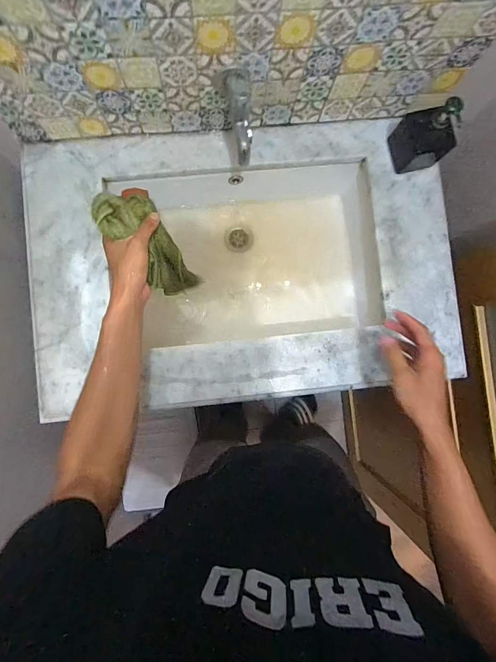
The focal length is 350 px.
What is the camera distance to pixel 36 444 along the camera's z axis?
56.5cm

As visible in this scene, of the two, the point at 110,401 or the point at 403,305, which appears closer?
the point at 110,401

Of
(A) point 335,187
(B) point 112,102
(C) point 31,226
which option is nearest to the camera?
(B) point 112,102

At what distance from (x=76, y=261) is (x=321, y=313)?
46.5cm

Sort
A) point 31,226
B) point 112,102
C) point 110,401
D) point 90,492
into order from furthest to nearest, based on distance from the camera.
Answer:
point 31,226 → point 112,102 → point 110,401 → point 90,492

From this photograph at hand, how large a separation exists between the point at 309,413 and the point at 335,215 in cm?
90.2

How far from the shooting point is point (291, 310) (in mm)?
716

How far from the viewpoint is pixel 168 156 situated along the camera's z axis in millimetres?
579

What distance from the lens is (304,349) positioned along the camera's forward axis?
1.896 ft

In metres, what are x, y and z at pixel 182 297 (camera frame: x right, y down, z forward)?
(-0.132, -0.068, 0.691)

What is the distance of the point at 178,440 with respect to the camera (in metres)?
0.970

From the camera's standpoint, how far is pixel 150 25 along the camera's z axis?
15.07 inches

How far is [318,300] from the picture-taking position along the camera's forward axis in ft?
2.352

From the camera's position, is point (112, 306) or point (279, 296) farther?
point (279, 296)

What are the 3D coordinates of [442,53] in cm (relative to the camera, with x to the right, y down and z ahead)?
(26.3, -37.5, 47.3)

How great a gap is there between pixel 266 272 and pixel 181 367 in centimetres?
28.3

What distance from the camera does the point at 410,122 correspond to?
1.777 feet

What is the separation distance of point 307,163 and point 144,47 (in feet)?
0.973

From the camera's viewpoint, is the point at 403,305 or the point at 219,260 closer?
the point at 403,305

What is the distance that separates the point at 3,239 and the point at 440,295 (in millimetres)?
731

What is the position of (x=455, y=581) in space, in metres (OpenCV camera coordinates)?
(0.222, 0.269, 0.382)

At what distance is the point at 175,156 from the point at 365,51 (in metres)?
0.311

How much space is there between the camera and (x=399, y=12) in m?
0.400
